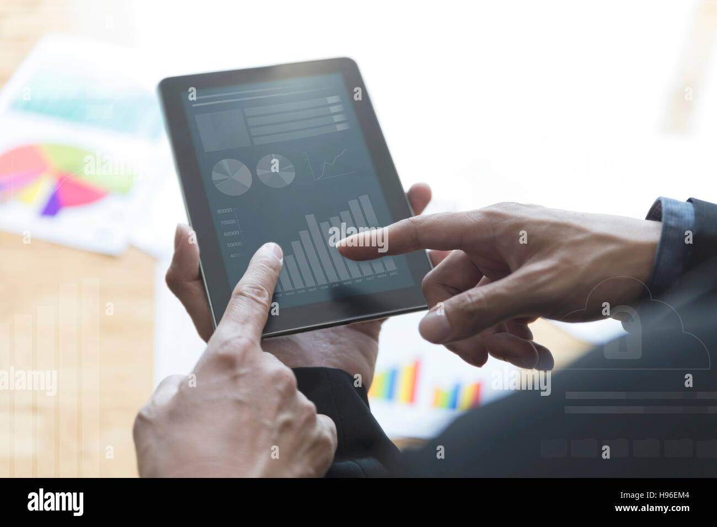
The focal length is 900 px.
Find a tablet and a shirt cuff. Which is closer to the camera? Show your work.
Tablet: at (292, 189), depth ≈ 59.4 cm
Shirt cuff: at (670, 242), depth ≈ 52.3 cm
Depths: 52.3 < 59.4
Answer: shirt cuff
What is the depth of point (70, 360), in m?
0.733
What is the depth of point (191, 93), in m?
0.606
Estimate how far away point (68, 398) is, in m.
0.722
